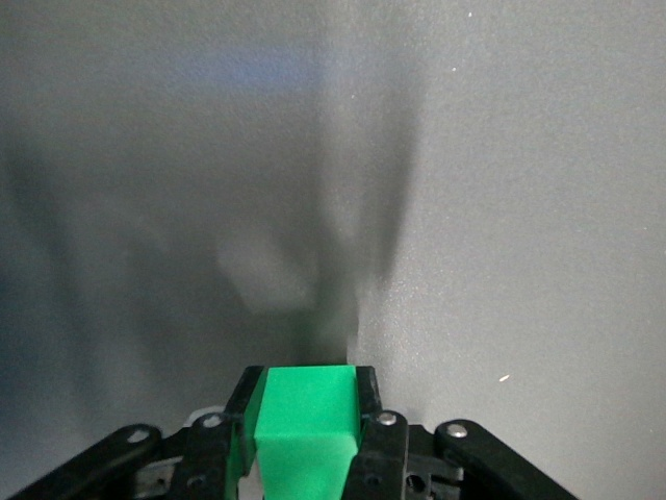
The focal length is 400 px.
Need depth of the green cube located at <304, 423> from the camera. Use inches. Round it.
5 in
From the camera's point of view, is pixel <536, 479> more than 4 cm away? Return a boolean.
true
